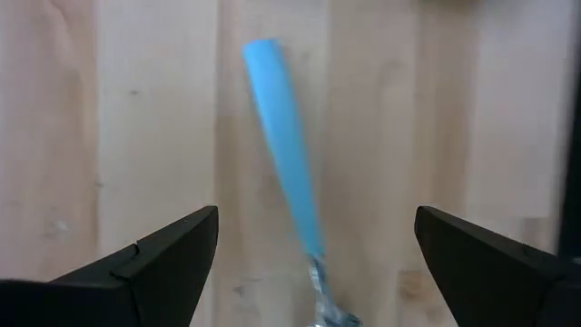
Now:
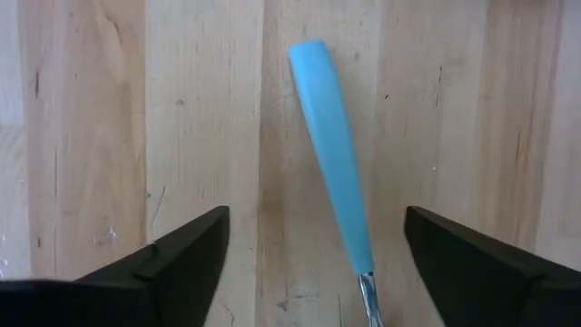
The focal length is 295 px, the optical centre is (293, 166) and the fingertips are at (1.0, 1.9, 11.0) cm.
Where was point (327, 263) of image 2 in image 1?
[281, 249]
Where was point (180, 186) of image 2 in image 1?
[134, 177]
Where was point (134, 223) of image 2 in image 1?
[86, 215]
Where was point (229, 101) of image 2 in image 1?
[184, 95]
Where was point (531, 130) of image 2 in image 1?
[460, 125]
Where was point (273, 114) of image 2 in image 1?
[228, 110]
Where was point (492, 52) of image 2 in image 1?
[423, 53]
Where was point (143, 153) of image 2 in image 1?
[95, 142]
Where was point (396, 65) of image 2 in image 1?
[341, 65]
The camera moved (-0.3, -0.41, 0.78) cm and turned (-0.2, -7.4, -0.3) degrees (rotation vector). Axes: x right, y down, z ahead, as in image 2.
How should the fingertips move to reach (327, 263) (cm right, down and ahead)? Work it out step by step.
Same point in image 1: (281, 249)
Lens distortion: small
Without the rotation = (281, 249) rotated by (0.2, 7.4, 0.3) degrees = (319, 248)
Parallax in y = 248 − 263 = -15 px
Pixels from centre = 248 − 166 = 82 px
Depth = (focal length × move down − pixels from centre × move ahead) ÷ parallax = (295 × (-0.41) − 82 × 0.78) ÷ (-15) = (-120.95 − 63.96) ÷ (-15) = -184.91 ÷ (-15) = 12.3 cm
Right of the camera = (x − centre x) × depth ÷ focal length = (327 − 293) × 12.3 ÷ 295 = 1.4 cm
Down from the camera = (y − centre y) × depth ÷ focal length = (263 − 166) × 12.3 ÷ 295 = 4.0 cm
Offset = (right, down, depth) − fingertips = (1.4, 4.0, 12.3) − (1.0, 1.9, 11.0) = (0.4, 2.1, 1.3) cm
Would closing now pinch that exact spot? no
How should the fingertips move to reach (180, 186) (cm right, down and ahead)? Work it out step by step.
Same point in image 1: (134, 177)
Lens distortion: small
Without the rotation = (134, 177) rotated by (0.2, 7.4, 0.3) degrees = (180, 175)
Parallax in y = 175 − 186 = -11 px
Pixels from centre = 175 − 166 = 9 px
Depth = (focal length × move down − pixels from centre × move ahead) ÷ parallax = (295 × (-0.41) − 9 × 0.78) ÷ (-11) = (-120.95 − 7.02) ÷ (-11) = -127.97 ÷ (-11) = 11.6 cm
Right of the camera = (x − centre x) × depth ÷ focal length = (180 − 293) × 11.6 ÷ 295 = -4.4 cm
Down from the camera = (y − centre y) × depth ÷ focal length = (186 − 166) × 11.6 ÷ 295 = 0.8 cm
Offset = (right, down, depth) − fingertips = (-4.4, 0.8, 11.6) − (1.0, 1.9, 11.0) = (-5.4, -1.1, 0.6) cm
Would closing now pinch that exact spot? no
